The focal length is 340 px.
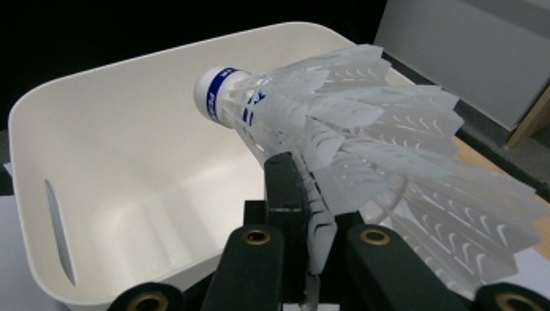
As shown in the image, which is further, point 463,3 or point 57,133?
point 463,3

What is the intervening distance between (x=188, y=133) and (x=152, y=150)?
38 millimetres

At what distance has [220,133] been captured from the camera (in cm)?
35.6

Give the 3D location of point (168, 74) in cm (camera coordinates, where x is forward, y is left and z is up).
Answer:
(28.4, 8.9, 6.7)

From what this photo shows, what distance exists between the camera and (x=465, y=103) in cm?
140.8

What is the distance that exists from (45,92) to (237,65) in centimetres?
15.5

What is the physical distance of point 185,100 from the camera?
309 millimetres

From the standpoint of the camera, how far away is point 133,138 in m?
0.300

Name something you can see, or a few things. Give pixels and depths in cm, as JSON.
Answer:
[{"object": "white shuttlecock", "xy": [343, 138], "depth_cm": 10.8}, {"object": "white plastic bin", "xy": [90, 168], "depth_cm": 28.6}]

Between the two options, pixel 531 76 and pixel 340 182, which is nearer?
pixel 340 182

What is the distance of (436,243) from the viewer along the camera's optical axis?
0.099m

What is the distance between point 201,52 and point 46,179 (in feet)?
0.497

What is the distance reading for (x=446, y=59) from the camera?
139.9 centimetres

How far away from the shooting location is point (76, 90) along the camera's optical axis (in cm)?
24.8

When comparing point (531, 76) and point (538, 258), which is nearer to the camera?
point (538, 258)

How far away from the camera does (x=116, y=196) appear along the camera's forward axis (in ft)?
1.048

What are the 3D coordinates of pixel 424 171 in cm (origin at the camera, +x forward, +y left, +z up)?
(10.8, -4.6, -0.5)

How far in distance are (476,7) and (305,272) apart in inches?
57.74
